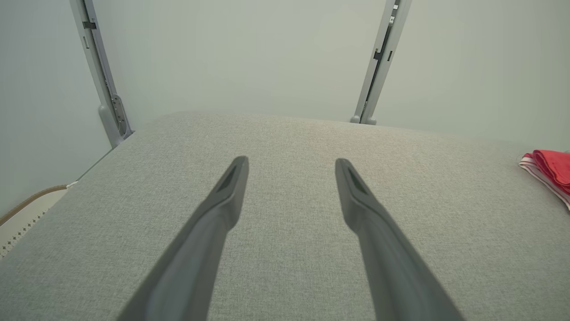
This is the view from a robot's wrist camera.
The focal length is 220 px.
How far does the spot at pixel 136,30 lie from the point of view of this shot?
That's 0.746 m.
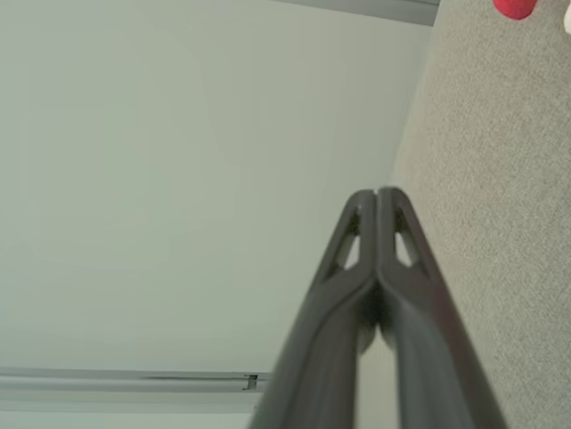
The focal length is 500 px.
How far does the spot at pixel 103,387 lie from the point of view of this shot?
That's 1.322 m.
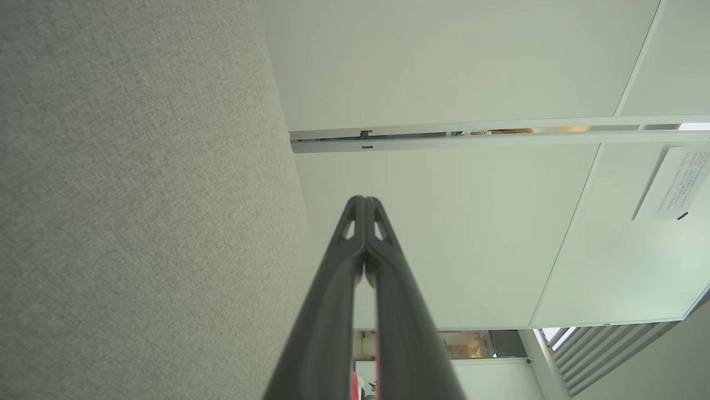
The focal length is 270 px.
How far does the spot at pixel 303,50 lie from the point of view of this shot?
That's 0.660 m.
